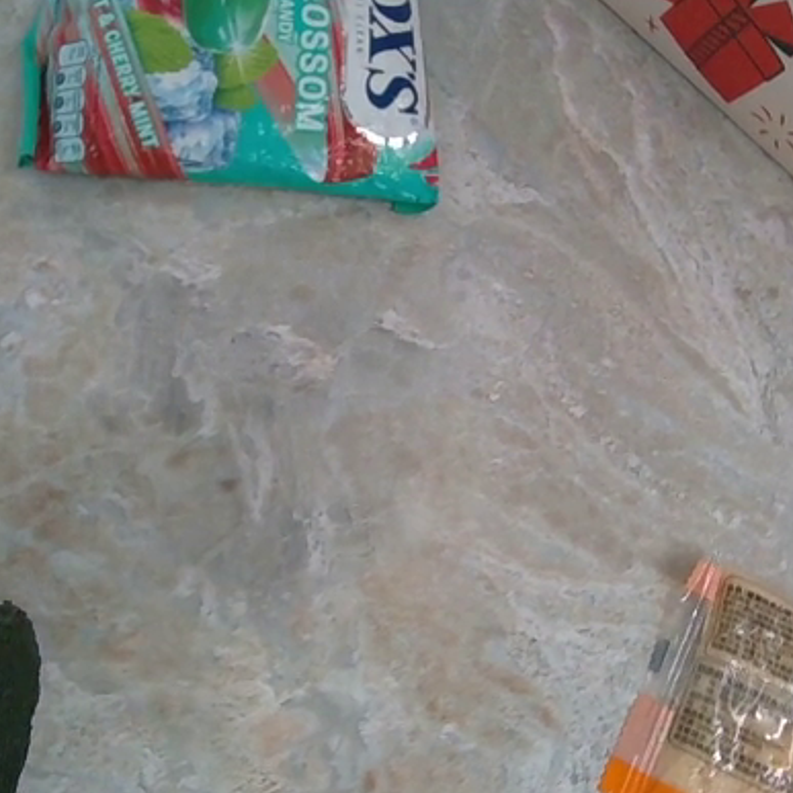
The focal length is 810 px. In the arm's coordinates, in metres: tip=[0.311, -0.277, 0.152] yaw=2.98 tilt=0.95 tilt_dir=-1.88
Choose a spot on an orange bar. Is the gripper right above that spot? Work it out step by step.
Orange bar: pixel (738, 716)
Spot straight below the gripper: (312, 711)
Error right in the picture ≈ 0.124 m
Error up in the picture ≈ -0.001 m
Picture right, in the arm's axes = (cos(yaw), sin(yaw)) = (cos(2.98), sin(2.98)) = (-0.987, 0.161)
Picture up, in the arm's axes = (-sin(yaw), cos(yaw)) = (-0.161, -0.987)
Move = error right × picture right + error up × picture up = 0.124 × (-0.987, 0.161) + (-0.001) × (-0.161, -0.987) = (-0.122, 0.021) m
New position = tip + move = (0.311, -0.277) + (-0.122, 0.021) = (0.189, -0.256) m
Distance to move = √((-0.122)² + 0.021²) = 0.124 m
Lined up (within 0.02 m)? 0.124 ≥ 0.02, so no
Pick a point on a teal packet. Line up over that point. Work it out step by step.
Teal packet: pixel (236, 50)
Spot straight below the gripper: (312, 711)
Error right in the picture ≈ -0.040 m
Error up in the picture ≈ 0.208 m
Picture right, in the arm's axes = (cos(yaw), sin(yaw)) = (cos(2.98), sin(2.98)) = (-0.987, 0.161)
Picture up, in the arm's axes = (-sin(yaw), cos(yaw)) = (-0.161, -0.987)
Move = error right × picture right + error up × picture up = -0.040 × (-0.987, 0.161) + 0.208 × (-0.161, -0.987) = (0.006, -0.212) m
New position = tip + move = (0.311, -0.277) + (0.006, -0.212) = (0.317, -0.489) m
Distance to move = √(0.006² + (-0.212)²) = 0.212 m
Lined up to begin with (within 0.02 m)? 0.212 ≥ 0.02, so no
